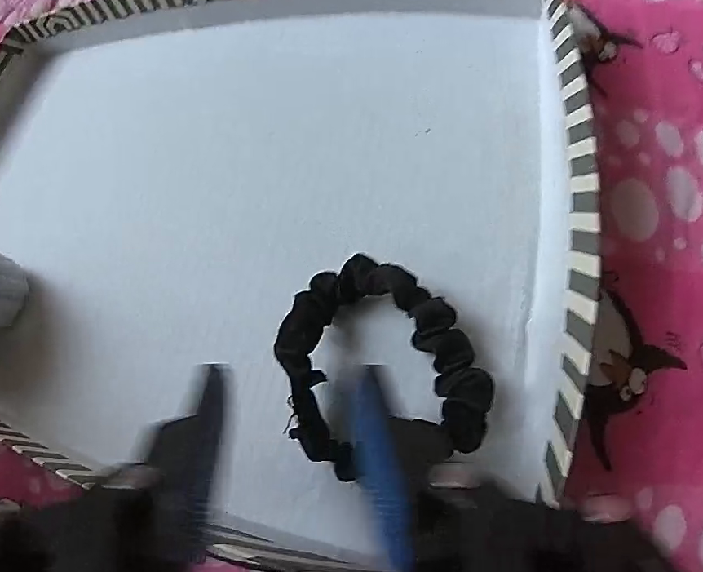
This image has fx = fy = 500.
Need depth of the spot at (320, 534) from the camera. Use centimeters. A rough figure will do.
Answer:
14 centimeters
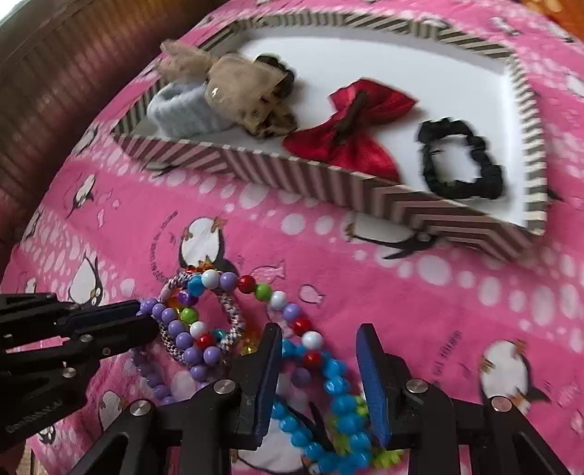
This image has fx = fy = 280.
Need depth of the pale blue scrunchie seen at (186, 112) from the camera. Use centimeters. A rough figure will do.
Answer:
19 centimeters
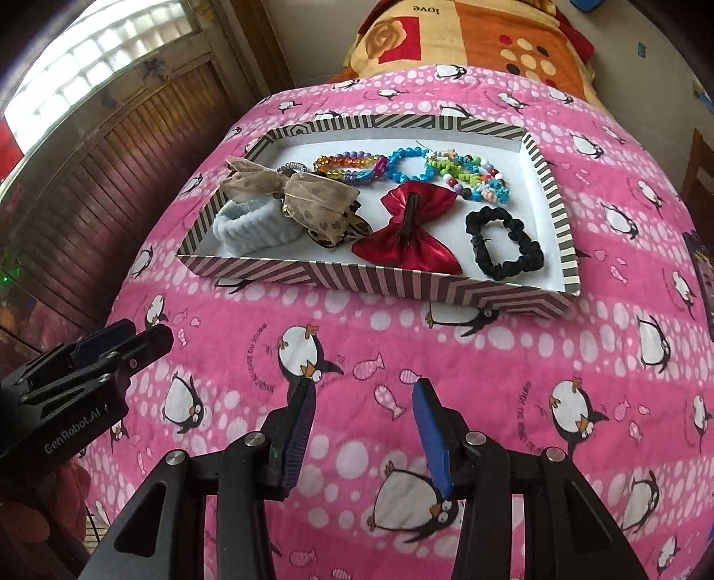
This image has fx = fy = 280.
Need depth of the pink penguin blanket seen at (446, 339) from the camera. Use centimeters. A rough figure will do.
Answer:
17 centimeters
